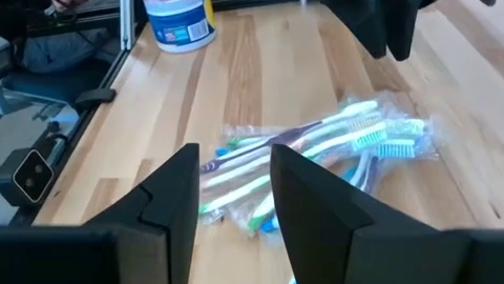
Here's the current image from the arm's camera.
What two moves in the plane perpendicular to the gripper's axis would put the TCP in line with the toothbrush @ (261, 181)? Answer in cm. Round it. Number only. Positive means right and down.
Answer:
4, 12
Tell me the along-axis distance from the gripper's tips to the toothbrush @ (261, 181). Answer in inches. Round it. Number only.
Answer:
6
